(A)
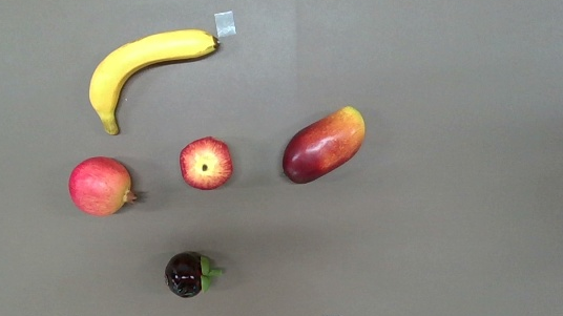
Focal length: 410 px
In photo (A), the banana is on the left.
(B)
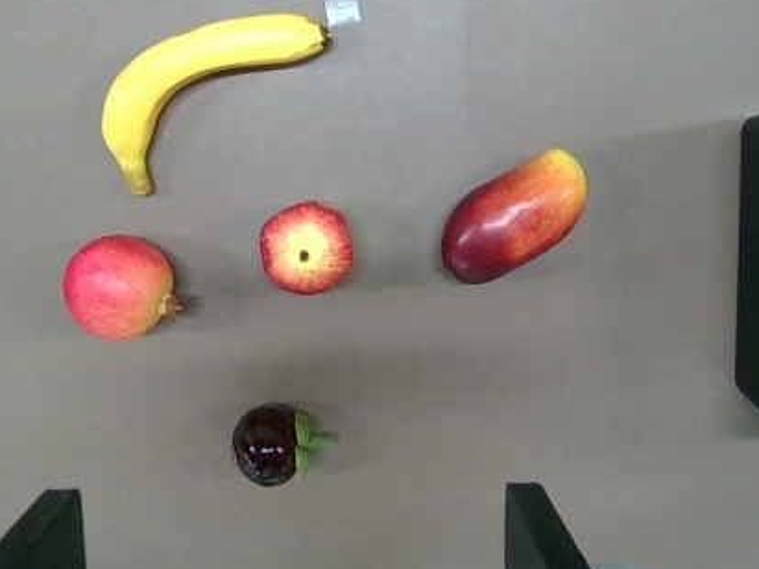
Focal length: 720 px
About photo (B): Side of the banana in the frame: left.
